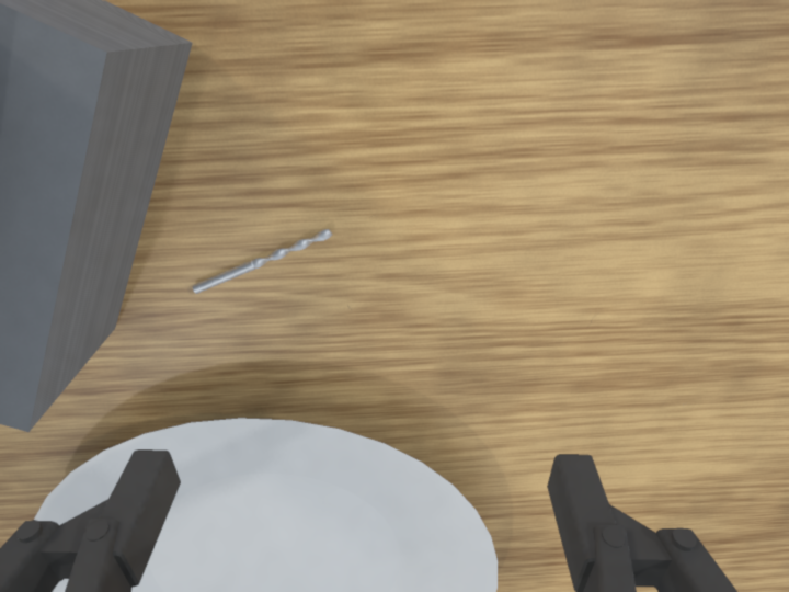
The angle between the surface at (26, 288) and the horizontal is 0°.
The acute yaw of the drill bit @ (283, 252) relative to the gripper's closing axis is 23°.
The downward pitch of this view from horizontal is 62°.
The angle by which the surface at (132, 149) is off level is 90°.
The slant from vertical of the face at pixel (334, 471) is 73°.
